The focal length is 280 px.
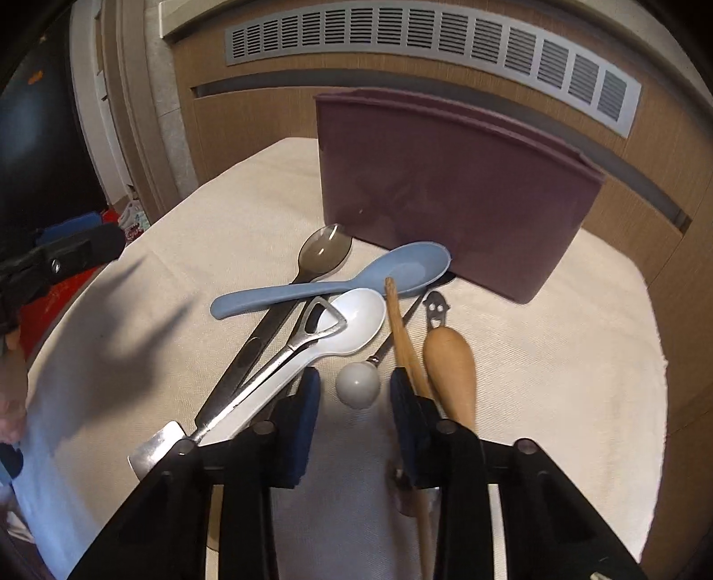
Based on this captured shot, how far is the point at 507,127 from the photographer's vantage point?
15.2cm

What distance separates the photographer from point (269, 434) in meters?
0.073

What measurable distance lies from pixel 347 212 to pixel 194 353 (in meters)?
0.141

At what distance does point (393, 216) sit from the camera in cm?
17.6

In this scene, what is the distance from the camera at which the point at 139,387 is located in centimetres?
12.3

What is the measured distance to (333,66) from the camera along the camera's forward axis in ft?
0.906

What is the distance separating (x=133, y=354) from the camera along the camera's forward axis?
13.7 cm

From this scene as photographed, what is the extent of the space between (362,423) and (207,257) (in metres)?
0.168

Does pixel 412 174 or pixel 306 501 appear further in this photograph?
pixel 412 174

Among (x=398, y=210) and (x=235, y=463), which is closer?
(x=235, y=463)

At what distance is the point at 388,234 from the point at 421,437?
142 mm

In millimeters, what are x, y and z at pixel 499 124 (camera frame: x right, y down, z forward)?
(103, -121, 154)

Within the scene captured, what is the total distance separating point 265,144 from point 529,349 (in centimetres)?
48.7

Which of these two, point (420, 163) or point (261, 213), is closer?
point (420, 163)

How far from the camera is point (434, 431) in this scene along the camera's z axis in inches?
3.01

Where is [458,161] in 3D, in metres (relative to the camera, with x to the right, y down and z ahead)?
(0.053, -0.067, 0.126)

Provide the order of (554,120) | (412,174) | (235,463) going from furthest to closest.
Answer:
1. (554,120)
2. (412,174)
3. (235,463)

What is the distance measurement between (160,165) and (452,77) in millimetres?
601

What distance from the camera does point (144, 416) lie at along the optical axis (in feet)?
0.368

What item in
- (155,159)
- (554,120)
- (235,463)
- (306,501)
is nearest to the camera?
(235,463)

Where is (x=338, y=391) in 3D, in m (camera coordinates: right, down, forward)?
(-0.009, 0.049, 0.128)

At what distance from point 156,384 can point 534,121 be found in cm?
41.4

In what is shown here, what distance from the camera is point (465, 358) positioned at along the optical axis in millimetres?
138
